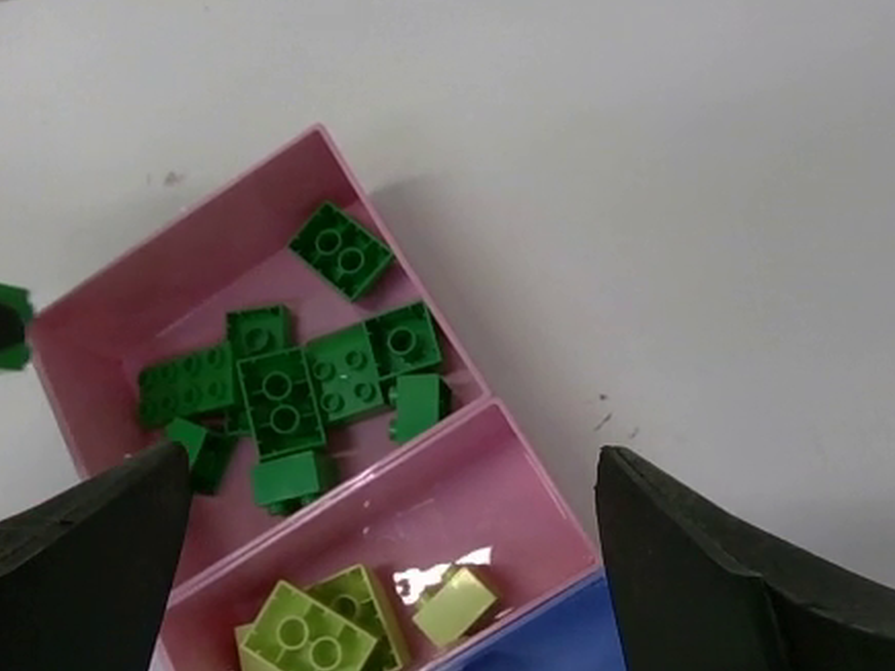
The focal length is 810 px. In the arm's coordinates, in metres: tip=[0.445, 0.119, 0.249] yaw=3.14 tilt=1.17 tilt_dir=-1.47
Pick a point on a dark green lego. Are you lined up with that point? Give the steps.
Dark green lego: pixel (331, 243)
Spot straight below the gripper: (533, 545)
Error right in the image ≈ -0.091 m
Error up in the image ≈ 0.145 m
Image right, in the arm's axes = (cos(yaw), sin(yaw)) = (cos(3.14), sin(3.14)) = (-1.000, 0.002)
Image up, in the arm's axes = (-sin(yaw), cos(yaw)) = (-0.002, -1.000)
Move = error right × image right + error up × image up = -0.091 × (-1.000, 0.002) + 0.145 × (-0.002, -1.000) = (0.091, -0.145) m
Goal = tip + move = (0.445, 0.119) + (0.091, -0.145) = (0.536, -0.026) m
Length of the move = √(0.091² + (-0.145)²) = 0.171 m
Lined up (within 0.02 m)? 0.171 ≥ 0.02, so no
